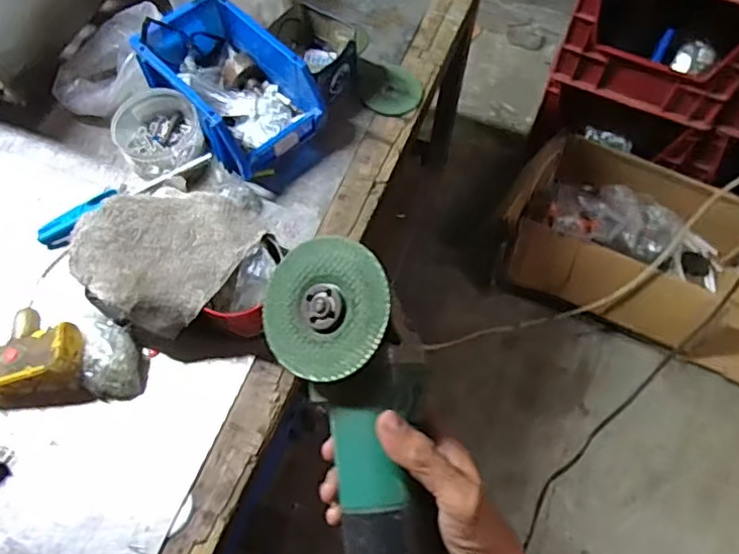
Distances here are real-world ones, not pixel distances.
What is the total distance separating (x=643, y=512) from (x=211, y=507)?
3.486 feet

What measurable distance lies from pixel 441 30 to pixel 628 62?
1.891 ft

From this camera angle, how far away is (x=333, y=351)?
379 mm

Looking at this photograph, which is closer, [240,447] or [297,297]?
[297,297]

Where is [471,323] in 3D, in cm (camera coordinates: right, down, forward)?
(25.2, 11.2, 152.1)

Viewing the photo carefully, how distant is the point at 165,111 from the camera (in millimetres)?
834

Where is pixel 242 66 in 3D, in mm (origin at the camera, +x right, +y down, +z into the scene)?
(-182, -303, 849)

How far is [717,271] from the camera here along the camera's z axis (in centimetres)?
153.6

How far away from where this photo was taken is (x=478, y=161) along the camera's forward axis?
1.659 metres

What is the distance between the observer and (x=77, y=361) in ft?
2.256

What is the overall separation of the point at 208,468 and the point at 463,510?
16.04 inches

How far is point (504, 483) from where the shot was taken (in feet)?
4.508

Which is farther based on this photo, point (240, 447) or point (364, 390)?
point (240, 447)

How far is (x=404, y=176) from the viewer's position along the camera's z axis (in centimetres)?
147.3

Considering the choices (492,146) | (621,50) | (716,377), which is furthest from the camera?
(492,146)

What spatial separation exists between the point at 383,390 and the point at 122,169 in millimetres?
634

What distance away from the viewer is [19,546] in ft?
2.146

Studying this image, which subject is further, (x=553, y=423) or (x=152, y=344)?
(x=553, y=423)

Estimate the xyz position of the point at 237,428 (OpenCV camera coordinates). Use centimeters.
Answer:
(-15.3, 17.3, 71.0)

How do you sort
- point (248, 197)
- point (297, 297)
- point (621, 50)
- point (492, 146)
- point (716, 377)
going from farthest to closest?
point (492, 146), point (716, 377), point (621, 50), point (248, 197), point (297, 297)

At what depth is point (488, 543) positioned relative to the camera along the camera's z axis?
0.379 meters

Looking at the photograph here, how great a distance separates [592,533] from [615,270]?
56.4 centimetres
